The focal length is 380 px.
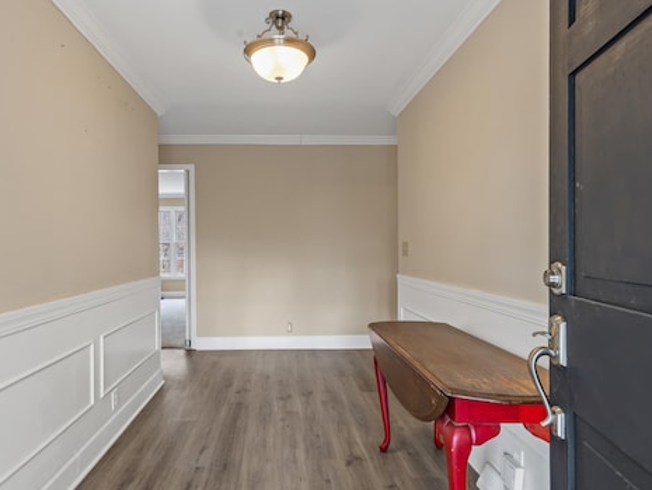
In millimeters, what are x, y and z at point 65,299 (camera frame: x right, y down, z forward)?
(-1288, 269, 1743)

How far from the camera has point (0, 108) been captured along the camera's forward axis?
1369 mm

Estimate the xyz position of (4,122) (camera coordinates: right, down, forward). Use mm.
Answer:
(-1270, -482, 1389)

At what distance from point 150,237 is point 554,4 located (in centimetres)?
292

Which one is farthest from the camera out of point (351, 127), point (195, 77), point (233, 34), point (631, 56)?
point (351, 127)

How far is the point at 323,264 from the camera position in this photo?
4.43 metres

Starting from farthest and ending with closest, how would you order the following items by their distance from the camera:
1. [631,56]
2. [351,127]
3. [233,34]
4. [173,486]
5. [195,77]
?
[351,127] > [195,77] > [233,34] > [173,486] > [631,56]

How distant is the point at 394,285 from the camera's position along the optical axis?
454 cm

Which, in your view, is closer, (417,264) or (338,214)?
(417,264)

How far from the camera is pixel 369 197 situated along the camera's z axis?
450 centimetres

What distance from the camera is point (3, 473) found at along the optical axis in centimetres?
132

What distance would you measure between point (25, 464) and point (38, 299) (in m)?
0.68

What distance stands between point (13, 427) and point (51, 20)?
1831 mm

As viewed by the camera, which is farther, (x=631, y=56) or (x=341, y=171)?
(x=341, y=171)

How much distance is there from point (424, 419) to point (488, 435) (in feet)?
0.75

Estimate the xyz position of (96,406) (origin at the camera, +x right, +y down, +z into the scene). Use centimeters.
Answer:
(-132, 92, 203)

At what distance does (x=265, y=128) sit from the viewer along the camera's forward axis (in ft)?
13.1

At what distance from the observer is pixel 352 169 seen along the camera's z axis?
4.46m

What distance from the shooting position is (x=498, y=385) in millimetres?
1395

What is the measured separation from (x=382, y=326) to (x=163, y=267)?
26.8 feet

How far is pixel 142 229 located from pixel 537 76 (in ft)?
8.68

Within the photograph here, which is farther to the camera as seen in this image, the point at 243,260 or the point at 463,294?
the point at 243,260

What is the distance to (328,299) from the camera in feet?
14.5
